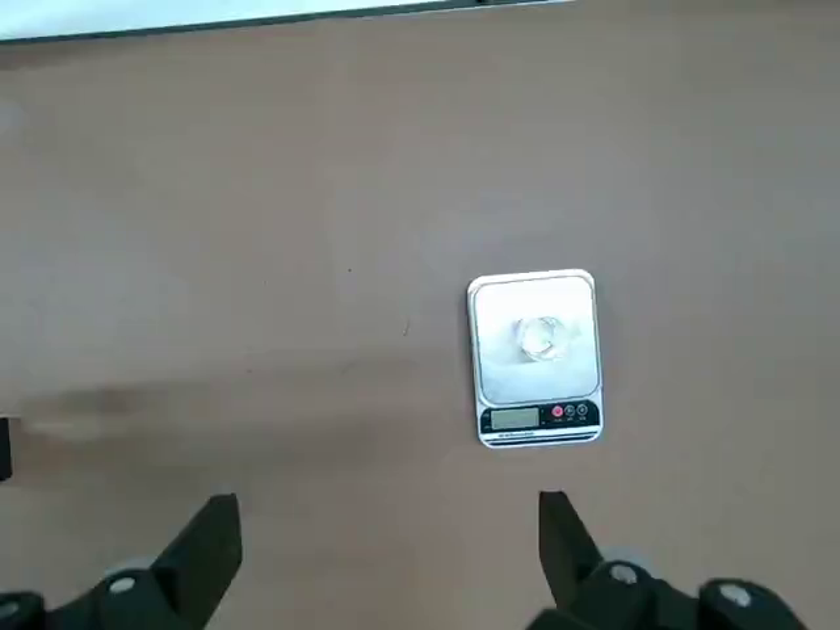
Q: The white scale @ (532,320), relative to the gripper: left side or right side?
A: right
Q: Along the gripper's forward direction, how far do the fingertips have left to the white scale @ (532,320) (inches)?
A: 16.8 inches
